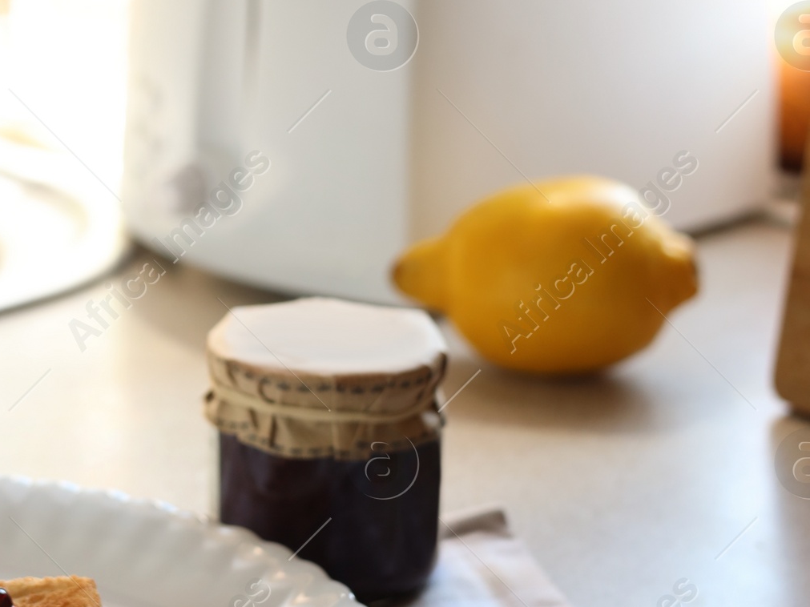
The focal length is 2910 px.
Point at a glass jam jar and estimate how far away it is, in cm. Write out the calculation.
Pixel: (332, 435)
Endpoints: (286, 304), (393, 600)
Size in the image = sqrt((393 - 286)^2 + (600 - 304)^2) = 315 px
Physical size ≈ 9.3 cm
Distance from the camera = focal length * physical size / size in the image = 2910 * 9.3 / 315 = 85.9 cm
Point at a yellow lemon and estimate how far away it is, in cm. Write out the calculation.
Pixel: (553, 274)
Endpoints: (392, 277), (695, 270)
Size in the image = sqrt((695 - 392)^2 + (277 - 270)^2) = 303 px
Physical size ≈ 10.9 cm
Distance from the camera = focal length * physical size / size in the image = 2910 * 10.9 / 303 = 104.7 cm
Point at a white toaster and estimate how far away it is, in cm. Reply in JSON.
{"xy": [436, 14], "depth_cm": 108.9}
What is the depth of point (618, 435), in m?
1.030
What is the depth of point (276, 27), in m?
1.120
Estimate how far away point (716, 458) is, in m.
1.009
